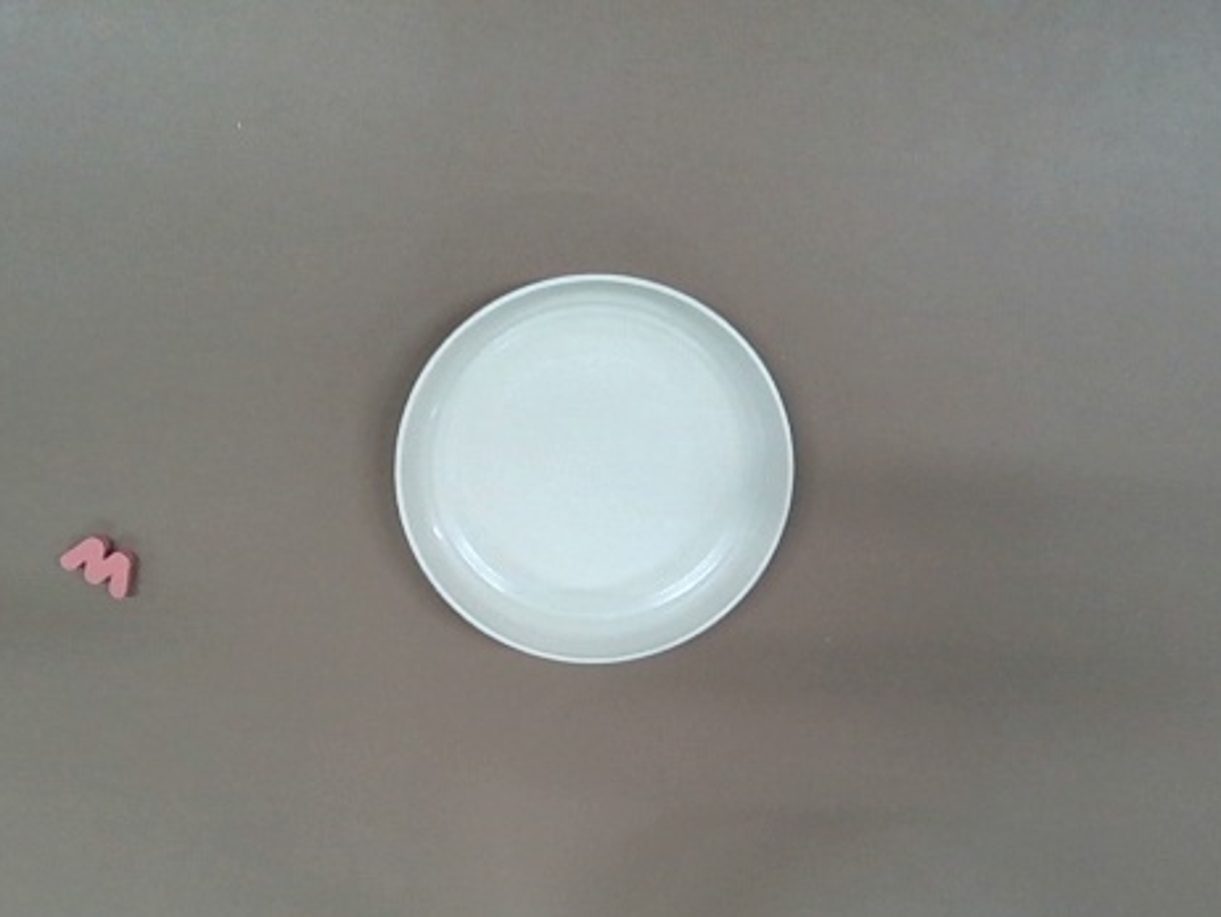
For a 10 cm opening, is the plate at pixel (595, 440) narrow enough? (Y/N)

N

